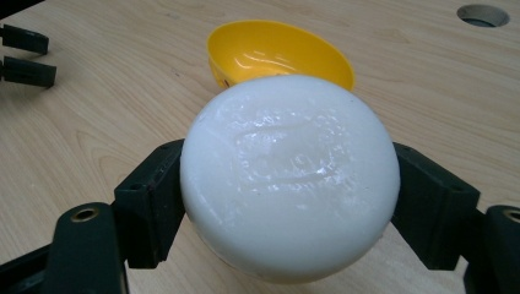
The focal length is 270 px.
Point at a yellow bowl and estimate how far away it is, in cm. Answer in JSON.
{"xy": [256, 48], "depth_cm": 22.9}
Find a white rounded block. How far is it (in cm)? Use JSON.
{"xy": [290, 168], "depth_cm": 7.3}
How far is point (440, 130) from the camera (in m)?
0.21
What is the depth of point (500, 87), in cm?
23.0
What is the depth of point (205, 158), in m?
0.08
